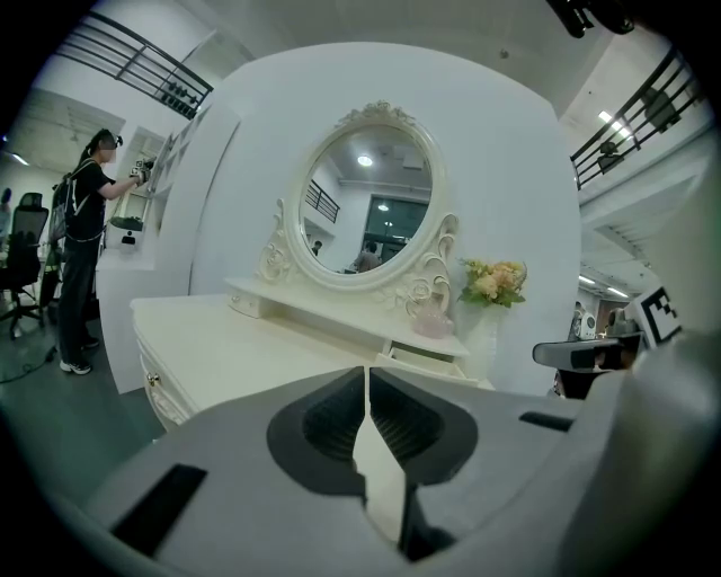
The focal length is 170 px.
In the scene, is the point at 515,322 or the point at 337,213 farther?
the point at 337,213

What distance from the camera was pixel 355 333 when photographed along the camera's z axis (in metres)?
0.475

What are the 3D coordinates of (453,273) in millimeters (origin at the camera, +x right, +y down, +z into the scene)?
(261, -39, 450)

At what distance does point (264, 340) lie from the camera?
0.360 m

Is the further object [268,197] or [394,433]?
[268,197]

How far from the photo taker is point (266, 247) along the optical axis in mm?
578

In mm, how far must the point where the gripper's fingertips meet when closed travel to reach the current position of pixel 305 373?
235

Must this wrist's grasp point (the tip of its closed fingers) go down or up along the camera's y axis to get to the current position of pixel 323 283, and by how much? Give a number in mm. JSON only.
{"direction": "up", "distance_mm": 64}

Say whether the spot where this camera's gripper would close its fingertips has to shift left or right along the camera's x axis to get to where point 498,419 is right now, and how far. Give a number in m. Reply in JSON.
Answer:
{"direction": "right", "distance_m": 0.039}

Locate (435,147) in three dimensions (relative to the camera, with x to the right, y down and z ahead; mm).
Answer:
(228, -436, 417)

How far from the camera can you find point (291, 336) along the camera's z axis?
423mm

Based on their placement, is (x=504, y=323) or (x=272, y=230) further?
(x=272, y=230)

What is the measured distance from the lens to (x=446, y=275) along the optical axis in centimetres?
42.8

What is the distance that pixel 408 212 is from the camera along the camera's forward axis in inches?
19.26

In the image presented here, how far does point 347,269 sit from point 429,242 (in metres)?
0.254

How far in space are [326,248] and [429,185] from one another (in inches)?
15.40

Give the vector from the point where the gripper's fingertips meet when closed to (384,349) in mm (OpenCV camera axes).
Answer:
(44, 91, 265)

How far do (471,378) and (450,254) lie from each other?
0.341 meters

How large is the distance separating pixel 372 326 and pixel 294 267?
339 millimetres

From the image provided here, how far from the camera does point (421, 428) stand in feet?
0.186

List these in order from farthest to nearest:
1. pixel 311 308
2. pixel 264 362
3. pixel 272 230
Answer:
pixel 272 230
pixel 311 308
pixel 264 362

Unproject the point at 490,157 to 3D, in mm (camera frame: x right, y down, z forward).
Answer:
(431, -436, 405)

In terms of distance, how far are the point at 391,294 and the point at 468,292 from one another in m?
0.208

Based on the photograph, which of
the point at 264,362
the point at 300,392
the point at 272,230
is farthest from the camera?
the point at 272,230

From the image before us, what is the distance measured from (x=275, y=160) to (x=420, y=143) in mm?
641

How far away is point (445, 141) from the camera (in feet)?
1.455

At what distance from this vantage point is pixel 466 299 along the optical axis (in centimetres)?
40.1
